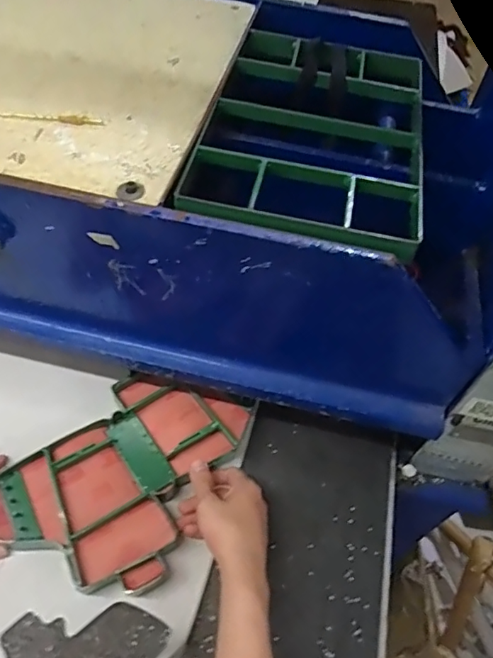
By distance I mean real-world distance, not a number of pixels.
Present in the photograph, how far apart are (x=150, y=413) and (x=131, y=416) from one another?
0.075 ft

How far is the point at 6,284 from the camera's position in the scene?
0.63m

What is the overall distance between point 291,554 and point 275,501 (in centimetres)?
6.0

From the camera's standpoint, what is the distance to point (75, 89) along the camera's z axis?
53.1 centimetres

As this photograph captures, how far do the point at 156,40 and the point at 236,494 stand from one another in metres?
0.52

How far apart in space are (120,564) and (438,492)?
1.326ft

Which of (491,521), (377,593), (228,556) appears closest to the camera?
(228,556)

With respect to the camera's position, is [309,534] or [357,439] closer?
[309,534]

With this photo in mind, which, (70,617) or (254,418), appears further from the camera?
(254,418)

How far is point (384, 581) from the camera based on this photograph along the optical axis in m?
0.57

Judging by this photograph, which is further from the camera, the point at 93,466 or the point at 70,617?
the point at 93,466

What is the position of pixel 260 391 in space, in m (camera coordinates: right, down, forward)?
(0.015, 0.069, 0.559)

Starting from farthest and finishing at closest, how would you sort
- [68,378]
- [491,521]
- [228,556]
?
[491,521] → [68,378] → [228,556]

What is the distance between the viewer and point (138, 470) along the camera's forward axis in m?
0.58

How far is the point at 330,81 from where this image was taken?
0.55m

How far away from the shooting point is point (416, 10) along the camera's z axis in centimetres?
171.5

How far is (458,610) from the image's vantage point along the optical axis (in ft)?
3.67

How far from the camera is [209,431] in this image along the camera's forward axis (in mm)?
597

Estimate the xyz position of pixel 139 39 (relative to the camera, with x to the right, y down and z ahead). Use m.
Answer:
(-0.124, -0.335, 0.590)

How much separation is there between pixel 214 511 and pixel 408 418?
8.79 inches

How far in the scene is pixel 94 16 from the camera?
2.038ft

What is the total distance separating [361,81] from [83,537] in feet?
1.83

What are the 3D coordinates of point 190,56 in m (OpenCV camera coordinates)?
(-0.064, -0.312, 0.585)
